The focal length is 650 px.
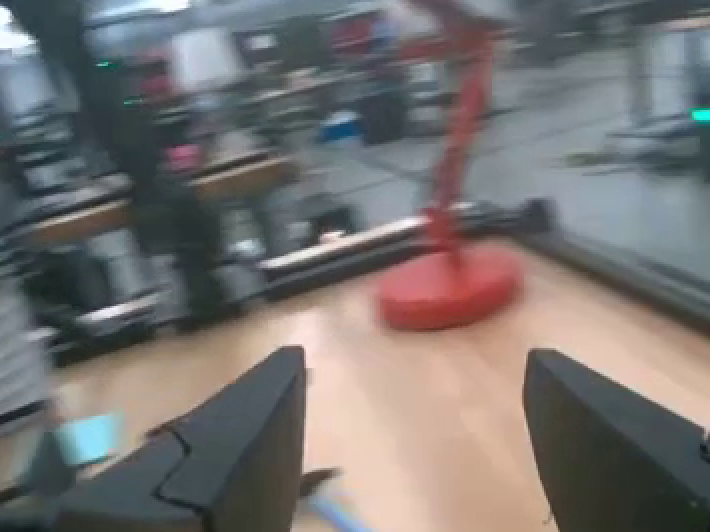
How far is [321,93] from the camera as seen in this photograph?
14.808 feet

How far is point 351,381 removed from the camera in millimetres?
544

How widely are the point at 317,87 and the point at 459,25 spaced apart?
397.9cm

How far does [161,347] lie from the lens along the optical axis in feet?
2.399

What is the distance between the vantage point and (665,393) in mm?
415

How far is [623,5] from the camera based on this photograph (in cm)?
377.1

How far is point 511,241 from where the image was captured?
30.48 inches

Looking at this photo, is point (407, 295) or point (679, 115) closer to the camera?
point (407, 295)

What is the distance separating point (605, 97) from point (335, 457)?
401.5cm

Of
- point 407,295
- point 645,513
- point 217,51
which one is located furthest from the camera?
point 217,51

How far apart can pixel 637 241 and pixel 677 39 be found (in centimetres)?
128.3

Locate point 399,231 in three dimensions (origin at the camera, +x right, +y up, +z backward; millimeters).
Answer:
(57, 45, -852)

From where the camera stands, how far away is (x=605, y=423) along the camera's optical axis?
0.078 m

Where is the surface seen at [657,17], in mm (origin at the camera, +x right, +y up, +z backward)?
(1669, 1374, -3608)

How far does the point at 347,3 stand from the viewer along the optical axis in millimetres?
4429

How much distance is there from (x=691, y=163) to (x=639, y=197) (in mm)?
339

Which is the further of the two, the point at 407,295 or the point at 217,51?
the point at 217,51

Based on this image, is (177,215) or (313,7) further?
(313,7)

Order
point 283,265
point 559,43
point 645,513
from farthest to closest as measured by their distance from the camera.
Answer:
point 559,43 → point 283,265 → point 645,513

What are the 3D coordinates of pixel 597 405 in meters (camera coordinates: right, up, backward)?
(0.030, -0.017, -0.081)

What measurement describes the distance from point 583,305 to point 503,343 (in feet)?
0.283

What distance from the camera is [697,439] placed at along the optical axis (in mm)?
71

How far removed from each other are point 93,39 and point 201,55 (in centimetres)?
284.4
